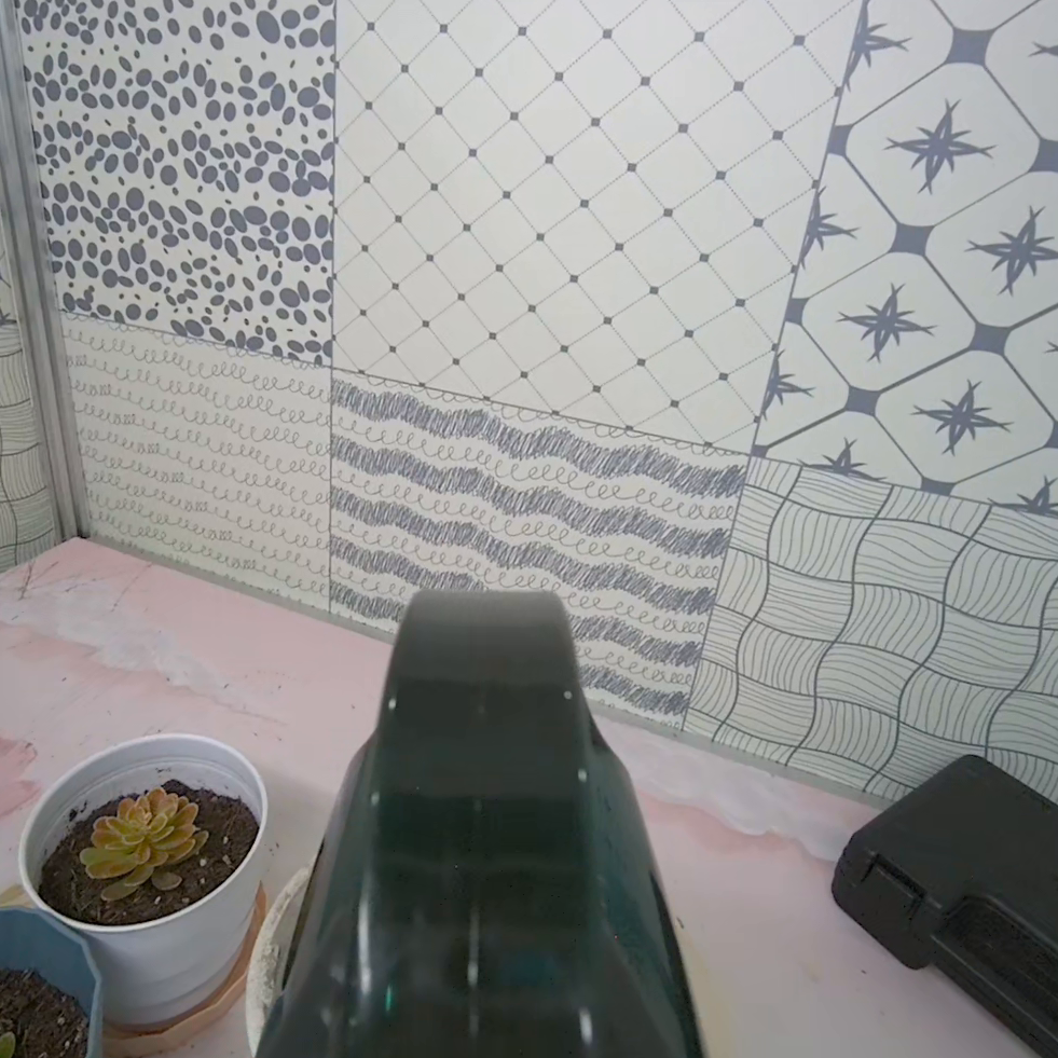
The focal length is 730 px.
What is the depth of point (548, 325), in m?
0.643
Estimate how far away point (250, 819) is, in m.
0.453
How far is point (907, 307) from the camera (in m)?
0.538
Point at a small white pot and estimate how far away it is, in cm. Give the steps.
Location: (162, 961)
Endpoints: (92, 757), (231, 969)
Span in pixels = √((231 - 92)² + (969 - 757)²) = 254 px
True span ≈ 14.5 cm
Depth = focal length × true span / span in pixels = 730 × 14.5 / 254 = 41.7 cm
